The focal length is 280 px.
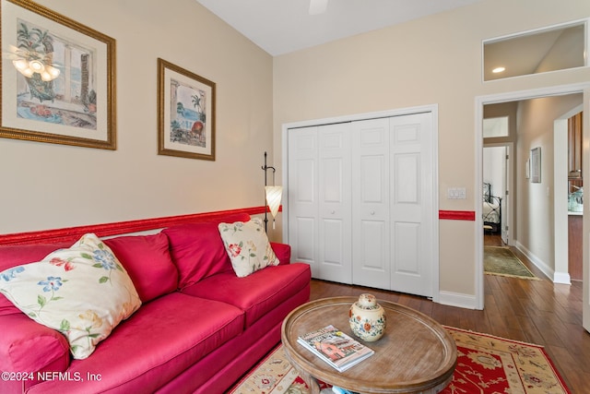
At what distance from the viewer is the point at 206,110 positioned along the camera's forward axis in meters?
2.75

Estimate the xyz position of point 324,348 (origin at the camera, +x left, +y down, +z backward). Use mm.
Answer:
(-129, 669, -1234)

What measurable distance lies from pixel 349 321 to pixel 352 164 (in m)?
2.25

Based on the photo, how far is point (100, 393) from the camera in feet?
3.22

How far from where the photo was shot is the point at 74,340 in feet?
3.69

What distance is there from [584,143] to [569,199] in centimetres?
197

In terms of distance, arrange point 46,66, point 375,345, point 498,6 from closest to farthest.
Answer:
point 375,345 → point 46,66 → point 498,6

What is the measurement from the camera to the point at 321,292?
320 cm

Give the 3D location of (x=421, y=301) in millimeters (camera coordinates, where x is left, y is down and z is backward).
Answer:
(-1325, 1089, -2914)

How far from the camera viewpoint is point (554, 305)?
2721 millimetres

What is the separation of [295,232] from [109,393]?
2.87 metres

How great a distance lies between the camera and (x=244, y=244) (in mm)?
2283

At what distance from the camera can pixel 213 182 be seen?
2848mm

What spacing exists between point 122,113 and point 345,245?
2637mm

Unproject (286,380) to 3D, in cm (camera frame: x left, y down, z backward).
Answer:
(5, 110, -167)

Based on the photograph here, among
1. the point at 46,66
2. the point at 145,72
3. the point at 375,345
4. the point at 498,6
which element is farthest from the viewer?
the point at 498,6

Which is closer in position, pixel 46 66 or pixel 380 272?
pixel 46 66

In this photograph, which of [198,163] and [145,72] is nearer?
[145,72]

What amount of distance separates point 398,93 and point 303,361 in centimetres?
286

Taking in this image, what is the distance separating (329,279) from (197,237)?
1.96 meters

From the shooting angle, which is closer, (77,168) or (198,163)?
(77,168)

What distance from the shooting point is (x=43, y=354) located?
1.00m

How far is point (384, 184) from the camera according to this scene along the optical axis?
3.16 meters
